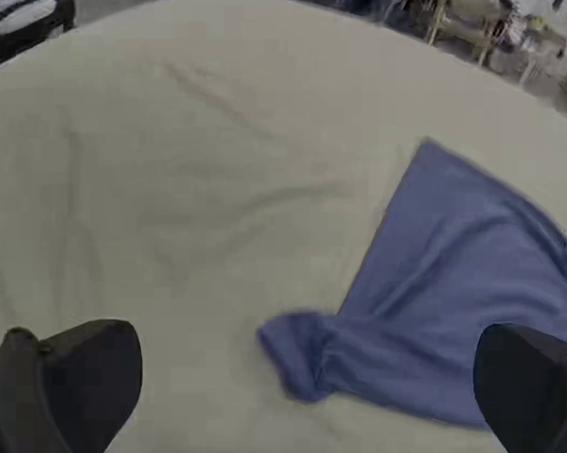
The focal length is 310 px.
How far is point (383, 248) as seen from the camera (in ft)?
1.10

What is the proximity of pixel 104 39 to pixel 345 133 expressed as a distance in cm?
64.7

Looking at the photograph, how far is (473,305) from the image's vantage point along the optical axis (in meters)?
0.30

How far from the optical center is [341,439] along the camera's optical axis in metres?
0.22

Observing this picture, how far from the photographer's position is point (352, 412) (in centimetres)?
23.3

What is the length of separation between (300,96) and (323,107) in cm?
4.8

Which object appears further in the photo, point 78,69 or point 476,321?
point 78,69

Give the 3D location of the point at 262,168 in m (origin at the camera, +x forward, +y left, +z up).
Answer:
(0.386, 0.027, 0.074)

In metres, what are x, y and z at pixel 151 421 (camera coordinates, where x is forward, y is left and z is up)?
(0.206, 0.108, -0.161)

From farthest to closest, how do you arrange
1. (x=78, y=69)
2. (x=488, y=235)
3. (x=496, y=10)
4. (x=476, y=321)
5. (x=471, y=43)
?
1. (x=471, y=43)
2. (x=496, y=10)
3. (x=78, y=69)
4. (x=488, y=235)
5. (x=476, y=321)

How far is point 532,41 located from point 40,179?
149.43 inches

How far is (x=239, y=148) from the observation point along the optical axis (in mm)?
403

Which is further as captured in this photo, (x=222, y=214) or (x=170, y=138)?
(x=170, y=138)

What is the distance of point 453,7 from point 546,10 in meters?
3.63

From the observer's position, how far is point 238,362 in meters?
0.25

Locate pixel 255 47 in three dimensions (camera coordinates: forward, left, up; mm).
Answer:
(636, 72, 416)

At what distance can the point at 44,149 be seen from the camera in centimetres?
34.7

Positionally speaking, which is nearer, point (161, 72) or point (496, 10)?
point (161, 72)

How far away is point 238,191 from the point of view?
14.05 inches

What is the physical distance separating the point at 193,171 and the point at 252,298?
0.18m

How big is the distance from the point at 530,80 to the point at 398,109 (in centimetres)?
458.8

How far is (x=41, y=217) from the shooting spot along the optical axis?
0.29m

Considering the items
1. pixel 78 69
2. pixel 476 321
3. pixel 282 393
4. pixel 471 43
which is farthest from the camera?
pixel 471 43
